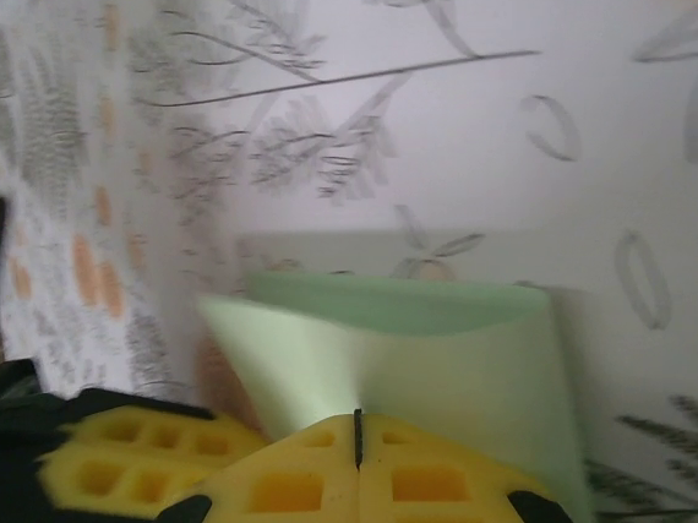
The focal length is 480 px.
Depth to the spot at pixel (211, 25), please.
[1] 12.9 centimeters
[2] 8.2 centimeters
[1] 12.9 centimeters
How far is the spot at pixel (645, 349) from where the picture was taken?
[1] 3.0 centimeters
[2] 6.4 centimeters
[2] 6.4 centimeters
Depth-wise, which is further back, the spot at pixel (43, 282) or the spot at pixel (675, 464)?
[1] the spot at pixel (43, 282)
[2] the spot at pixel (675, 464)
[1] the spot at pixel (43, 282)
How far does the spot at pixel (645, 349) sit from the spot at pixel (347, 398)?
[1] 10.4 centimeters
[2] 6.6 centimeters
[2] 6.6 centimeters
Judging from the image, how far is the spot at pixel (600, 250) from the spot at pixel (675, 464)?
[1] 3.0 centimeters
[2] 4.7 centimeters
[1] 3.0 centimeters
Which is farther out, the spot at pixel (347, 398) or the spot at pixel (665, 409)?
[1] the spot at pixel (665, 409)
[2] the spot at pixel (347, 398)
[2] the spot at pixel (347, 398)
What is the distance between the camera and the spot at pixel (600, 250)?
[1] 4.3 centimeters
[2] 6.6 centimeters
[2] 6.6 centimeters
